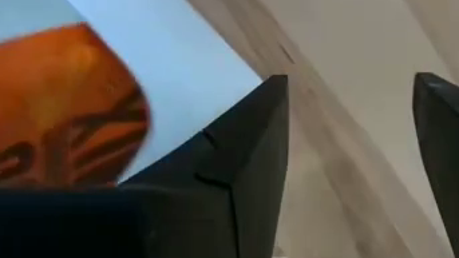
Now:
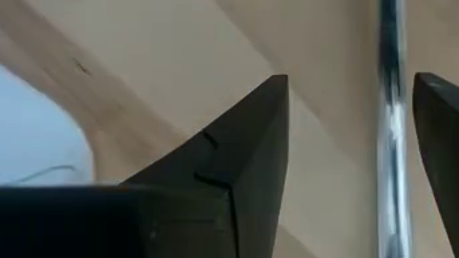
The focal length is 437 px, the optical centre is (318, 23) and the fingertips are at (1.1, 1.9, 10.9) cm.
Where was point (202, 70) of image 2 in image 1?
[391, 73]
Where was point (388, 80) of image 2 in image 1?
out of view
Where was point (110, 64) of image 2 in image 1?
[312, 56]
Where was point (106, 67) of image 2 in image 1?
[309, 61]
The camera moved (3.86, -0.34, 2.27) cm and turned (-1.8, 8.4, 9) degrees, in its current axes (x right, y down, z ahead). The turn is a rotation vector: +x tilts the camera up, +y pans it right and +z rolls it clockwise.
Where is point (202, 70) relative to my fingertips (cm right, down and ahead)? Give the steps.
In image 1: (391, 73)
Lens distortion: small
Without the rotation = (391, 73) rotated by (1.8, -8.4, -9) degrees = (332, 52)
Parallax in x = 332 − 202 = 130 px
Pixels from centre = 332 − 318 = 14 px
Depth = (focal length × move right − pixels from centre × move ahead) / parallax = (437 × 3.86 − 14 × 2.27) / 130 = (1686.82 − 31.78) / 130 = 1655.04 / 130 = 12.7 cm
Right of the camera = (x − centre x) × depth / focal length = (202 − 318) × 12.7 / 437 = -3.4 cm
Down from the camera = (y − centre y) × depth / focal length = (70 − 23) × 12.7 / 437 = 1.4 cm
From the fingertips = (right, down, depth) − fingertips = (-3.4, 1.4, 12.7) − (1.1, 1.9, 10.9) = (-4.5, -0.5, 1.8) cm
Is that point where the fingertips would close? no
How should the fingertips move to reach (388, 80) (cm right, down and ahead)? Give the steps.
In image 1: out of view, so can't triangulate
Depth by eye ≈ 12.2 cm
Right of the camera = (x − centre x) × depth / focal length = (388 − 318) × 12.2 / 437 = 2.0 cm
Down from the camera = (y − centre y) × depth / focal length = (80 − 23) × 12.2 / 437 = 1.6 cm
From the fingertips = (right, down, depth) − fingertips = (2.0, 1.6, 12.2) − (1.1, 1.9, 10.9) = (0.9, -0.3, 1.3) cm
Is that point where the fingertips would close? maybe
